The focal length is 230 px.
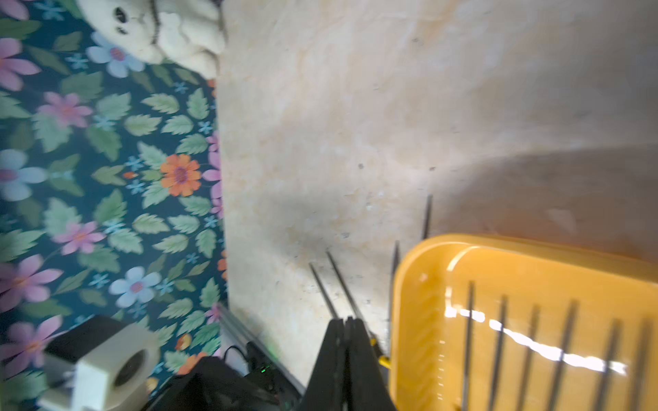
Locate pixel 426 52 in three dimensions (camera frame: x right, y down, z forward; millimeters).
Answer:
(80, -126, 210)

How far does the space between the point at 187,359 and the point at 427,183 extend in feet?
2.56

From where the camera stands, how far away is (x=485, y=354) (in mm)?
189

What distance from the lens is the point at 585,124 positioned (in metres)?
0.14

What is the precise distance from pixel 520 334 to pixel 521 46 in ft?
0.64

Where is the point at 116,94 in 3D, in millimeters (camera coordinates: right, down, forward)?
(-489, -218, 505)

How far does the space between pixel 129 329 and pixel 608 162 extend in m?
0.30

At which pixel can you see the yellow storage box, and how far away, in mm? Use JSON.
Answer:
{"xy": [533, 266], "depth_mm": 164}

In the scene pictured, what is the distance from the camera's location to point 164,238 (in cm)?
58.3

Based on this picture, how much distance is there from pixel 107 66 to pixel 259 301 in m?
0.57

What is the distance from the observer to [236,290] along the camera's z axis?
57.9cm

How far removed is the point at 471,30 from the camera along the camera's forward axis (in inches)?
7.26

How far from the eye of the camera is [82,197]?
480 mm

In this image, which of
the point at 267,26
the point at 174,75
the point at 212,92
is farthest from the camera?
the point at 212,92

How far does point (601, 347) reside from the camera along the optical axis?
0.14m

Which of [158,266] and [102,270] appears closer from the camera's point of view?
[102,270]

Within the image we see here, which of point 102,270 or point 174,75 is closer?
point 102,270

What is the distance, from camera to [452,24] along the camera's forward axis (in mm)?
193
